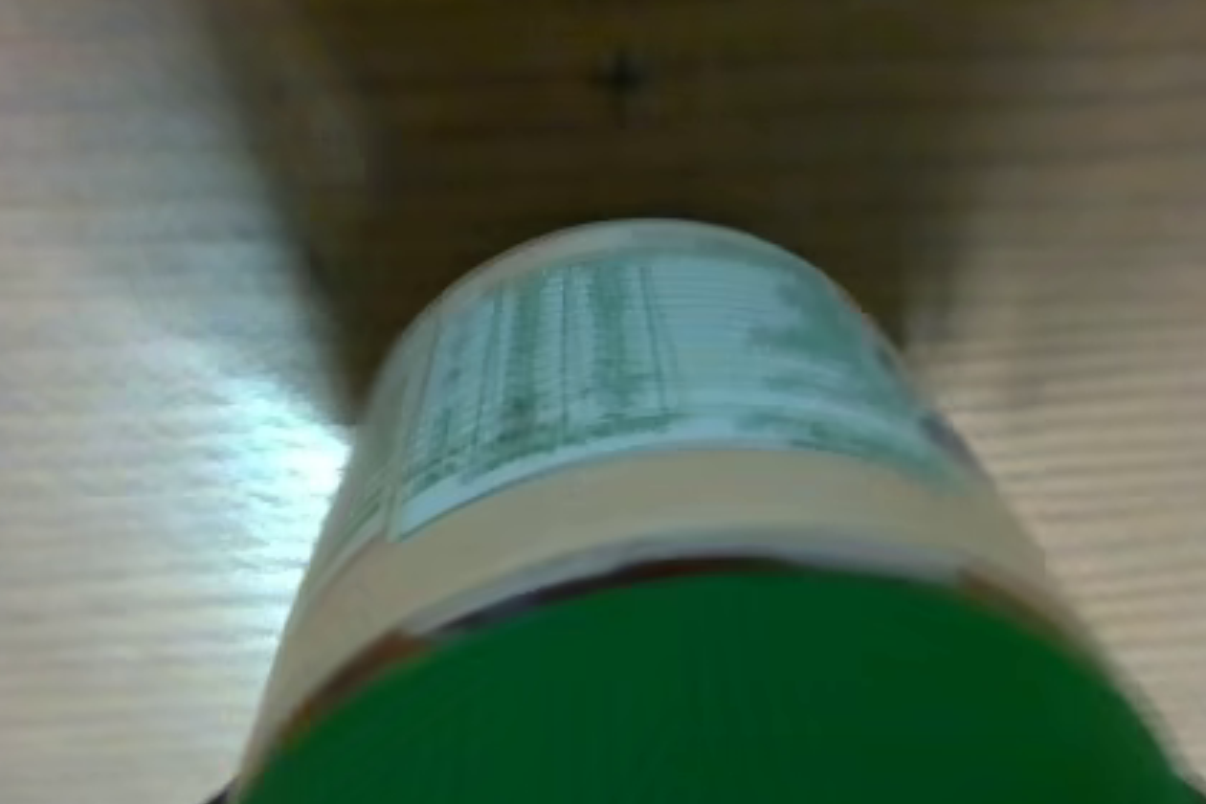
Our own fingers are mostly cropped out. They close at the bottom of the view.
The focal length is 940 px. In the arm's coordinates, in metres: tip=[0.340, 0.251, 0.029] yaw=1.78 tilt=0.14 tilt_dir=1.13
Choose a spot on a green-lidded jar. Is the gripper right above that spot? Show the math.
Green-lidded jar: at (699, 725)
Going straight down, the gripper lands at: (638, 570)
Gap right in the picture ≈ -0.001 m
Gap up in the picture ≈ 0.041 m (measured in the arm's xy plane; from this camera angle, the point appears below the landing spot)
Picture right, in the arm's axes = (cos(yaw), sin(yaw)) = (cos(1.78), sin(1.78)) = (-0.208, 0.978)
Picture up, in the arm's axes = (-sin(yaw), cos(yaw)) = (-0.978, -0.208)
Move = gap right × picture right + gap up × picture up = -0.001 × (-0.208, 0.978) + 0.041 × (-0.978, -0.208) = (-0.040, -0.010) m
Goal = tip + move = (0.340, 0.251) + (-0.040, -0.010) = (0.300, 0.241) m
Distance to move = √((-0.040)² + (-0.010)²) = 0.041 m
Lined up (within 0.02 m)? 0.041 ≥ 0.02, so no
